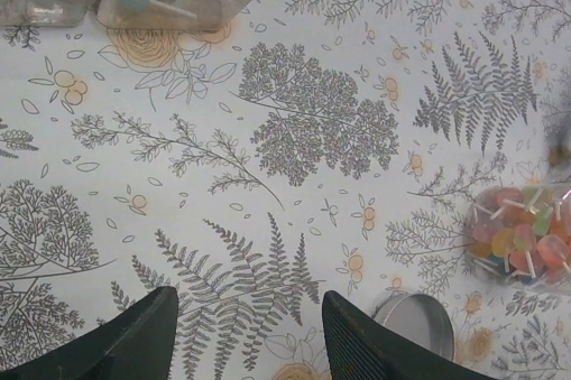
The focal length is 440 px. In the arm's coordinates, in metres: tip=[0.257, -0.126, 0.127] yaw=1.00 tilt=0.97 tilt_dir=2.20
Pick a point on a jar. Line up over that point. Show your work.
Jar: pixel (544, 237)
Spot straight below the gripper: (154, 276)
Error right in the image ≈ 0.277 m
Error up in the image ≈ 0.026 m
Image right, in the arm's axes = (cos(yaw), sin(yaw)) = (cos(1.00), sin(1.00)) = (0.540, 0.841)
Image up, in the arm's axes = (-sin(yaw), cos(yaw)) = (-0.841, 0.540)
Move = error right × image right + error up × image up = 0.277 × (0.540, 0.841) + 0.026 × (-0.841, 0.540) = (0.128, 0.247) m
Target = tip + move = (0.257, -0.126) + (0.128, 0.247) = (0.385, 0.121) m
Distance to move = √(0.128² + 0.247²) = 0.278 m
Lined up already (within 0.02 m)? 0.278 ≥ 0.02, so no
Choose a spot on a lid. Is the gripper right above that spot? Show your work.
Lid: pixel (417, 315)
Spot straight below the gripper: (154, 276)
Error right in the image ≈ 0.206 m
Error up in the image ≈ -0.035 m
Image right, in the arm's axes = (cos(yaw), sin(yaw)) = (cos(1.00), sin(1.00)) = (0.540, 0.841)
Image up, in the arm's axes = (-sin(yaw), cos(yaw)) = (-0.841, 0.540)
Move = error right × image right + error up × image up = 0.206 × (0.540, 0.841) + (-0.035) × (-0.841, 0.540) = (0.141, 0.154) m
Target = tip + move = (0.257, -0.126) + (0.141, 0.154) = (0.398, 0.028) m
Distance to move = √(0.141² + 0.154²) = 0.209 m
Lined up (within 0.02 m)? 0.209 ≥ 0.02, so no
